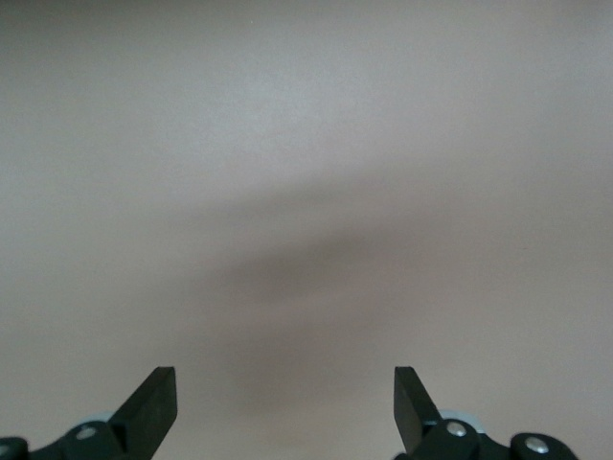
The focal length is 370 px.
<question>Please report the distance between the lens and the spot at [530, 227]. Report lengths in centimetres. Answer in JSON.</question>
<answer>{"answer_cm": 49.3}</answer>
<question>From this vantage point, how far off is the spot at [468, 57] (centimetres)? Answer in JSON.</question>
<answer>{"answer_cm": 44.2}</answer>
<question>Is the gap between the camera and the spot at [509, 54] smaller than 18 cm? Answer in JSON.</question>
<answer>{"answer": false}</answer>
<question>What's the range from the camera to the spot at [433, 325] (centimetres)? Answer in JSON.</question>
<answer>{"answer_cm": 51.5}</answer>
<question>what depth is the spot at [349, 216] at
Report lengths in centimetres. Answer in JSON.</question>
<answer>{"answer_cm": 48.0}</answer>
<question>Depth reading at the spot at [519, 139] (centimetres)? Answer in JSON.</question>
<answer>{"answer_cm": 46.6}</answer>
